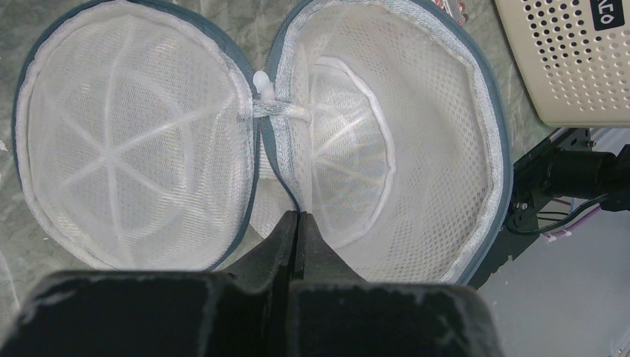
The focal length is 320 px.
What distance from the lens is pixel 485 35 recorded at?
0.367 m

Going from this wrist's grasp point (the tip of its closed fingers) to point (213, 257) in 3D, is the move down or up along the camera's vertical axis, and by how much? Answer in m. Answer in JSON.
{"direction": "down", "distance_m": 0.023}

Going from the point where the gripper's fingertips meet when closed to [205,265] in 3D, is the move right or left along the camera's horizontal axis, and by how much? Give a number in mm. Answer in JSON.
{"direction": "left", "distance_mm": 52}

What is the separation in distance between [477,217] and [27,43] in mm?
297

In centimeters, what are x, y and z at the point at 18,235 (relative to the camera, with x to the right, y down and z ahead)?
(-18.8, 3.5, 20.1)

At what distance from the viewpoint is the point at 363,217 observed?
305 millimetres

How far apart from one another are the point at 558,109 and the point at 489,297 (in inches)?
10.00

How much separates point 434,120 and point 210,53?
6.06 inches

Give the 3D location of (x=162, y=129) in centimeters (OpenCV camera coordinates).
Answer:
(-7.8, -2.6, 16.4)

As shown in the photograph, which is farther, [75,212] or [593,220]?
[593,220]

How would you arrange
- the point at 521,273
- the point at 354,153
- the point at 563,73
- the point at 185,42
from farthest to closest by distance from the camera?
the point at 521,273
the point at 563,73
the point at 354,153
the point at 185,42

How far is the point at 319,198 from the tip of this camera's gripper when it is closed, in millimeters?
139

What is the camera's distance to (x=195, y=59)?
0.151 m

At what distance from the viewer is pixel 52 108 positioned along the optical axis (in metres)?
0.179

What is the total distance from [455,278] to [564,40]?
0.305 m

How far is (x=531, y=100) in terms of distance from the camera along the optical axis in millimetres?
420

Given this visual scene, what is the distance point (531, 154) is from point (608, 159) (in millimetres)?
78

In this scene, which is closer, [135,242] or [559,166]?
[135,242]

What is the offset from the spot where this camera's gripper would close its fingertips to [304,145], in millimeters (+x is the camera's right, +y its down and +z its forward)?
(1, -35, 13)

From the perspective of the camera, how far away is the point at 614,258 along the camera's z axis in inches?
22.79

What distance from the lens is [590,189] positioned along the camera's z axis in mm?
390

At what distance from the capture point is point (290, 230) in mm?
115

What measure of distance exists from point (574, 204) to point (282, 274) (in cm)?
55.4

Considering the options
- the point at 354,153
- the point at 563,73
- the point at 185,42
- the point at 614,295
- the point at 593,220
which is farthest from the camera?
the point at 614,295

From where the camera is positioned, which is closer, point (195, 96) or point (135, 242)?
point (195, 96)

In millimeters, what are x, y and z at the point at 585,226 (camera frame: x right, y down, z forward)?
(445, 75, 519)

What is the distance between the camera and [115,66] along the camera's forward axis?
0.164 metres
